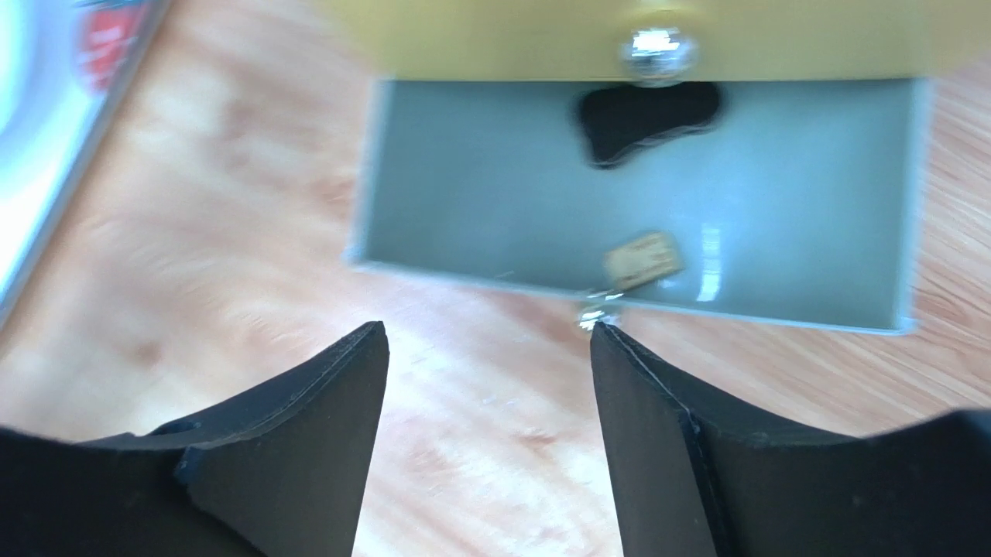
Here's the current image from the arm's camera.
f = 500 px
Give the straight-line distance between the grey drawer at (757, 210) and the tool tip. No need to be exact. About 17 cm.
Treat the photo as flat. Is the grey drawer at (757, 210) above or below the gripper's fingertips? Above.
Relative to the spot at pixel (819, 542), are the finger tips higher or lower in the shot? Higher.
